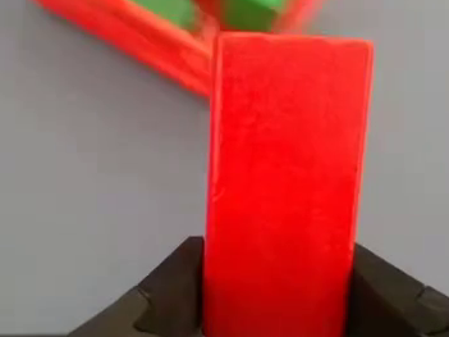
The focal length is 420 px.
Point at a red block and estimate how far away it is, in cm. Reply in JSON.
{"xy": [292, 81], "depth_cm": 7.7}
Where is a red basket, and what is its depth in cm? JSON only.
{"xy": [173, 49], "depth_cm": 17.8}
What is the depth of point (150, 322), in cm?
6.1
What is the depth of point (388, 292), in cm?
7.1
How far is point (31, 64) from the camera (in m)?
0.217
